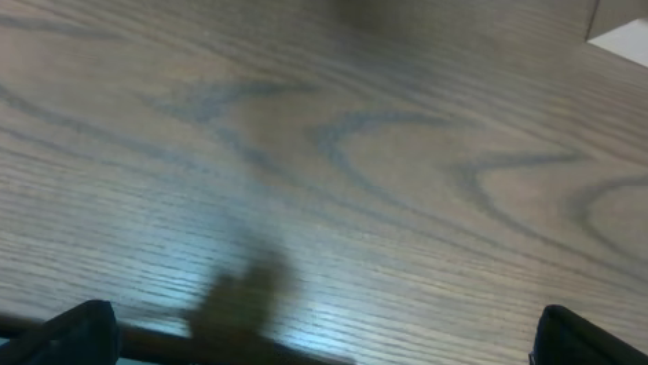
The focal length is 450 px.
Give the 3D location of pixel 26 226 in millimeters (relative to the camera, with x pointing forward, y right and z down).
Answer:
(298, -200, 30)

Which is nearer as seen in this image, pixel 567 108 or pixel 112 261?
pixel 112 261

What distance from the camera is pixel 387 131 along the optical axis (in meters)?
0.329

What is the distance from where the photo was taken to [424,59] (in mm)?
334

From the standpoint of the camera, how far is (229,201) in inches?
12.39

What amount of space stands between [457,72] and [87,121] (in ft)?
0.882

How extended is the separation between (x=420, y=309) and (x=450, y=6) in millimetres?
229

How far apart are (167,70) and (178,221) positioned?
0.105 meters

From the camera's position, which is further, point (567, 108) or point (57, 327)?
point (567, 108)

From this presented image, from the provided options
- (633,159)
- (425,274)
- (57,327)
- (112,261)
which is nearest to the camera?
(57,327)

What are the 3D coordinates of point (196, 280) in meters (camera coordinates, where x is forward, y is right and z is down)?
(0.311, -0.089, 0.068)

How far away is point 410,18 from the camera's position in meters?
0.333

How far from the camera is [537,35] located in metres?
0.346

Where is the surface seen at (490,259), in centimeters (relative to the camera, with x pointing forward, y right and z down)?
(33.9, 12.6, 5.8)

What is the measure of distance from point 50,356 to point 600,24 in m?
0.401

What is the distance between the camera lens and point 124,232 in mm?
306

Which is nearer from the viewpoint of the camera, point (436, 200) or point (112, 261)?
point (112, 261)

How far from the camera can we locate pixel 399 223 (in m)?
0.330

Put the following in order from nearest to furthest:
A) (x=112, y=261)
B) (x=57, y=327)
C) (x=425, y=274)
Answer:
1. (x=57, y=327)
2. (x=112, y=261)
3. (x=425, y=274)

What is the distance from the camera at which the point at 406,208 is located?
1.085 feet

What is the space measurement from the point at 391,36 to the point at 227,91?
127mm

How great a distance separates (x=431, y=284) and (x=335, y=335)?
0.080m

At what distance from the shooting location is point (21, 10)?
0.298 metres
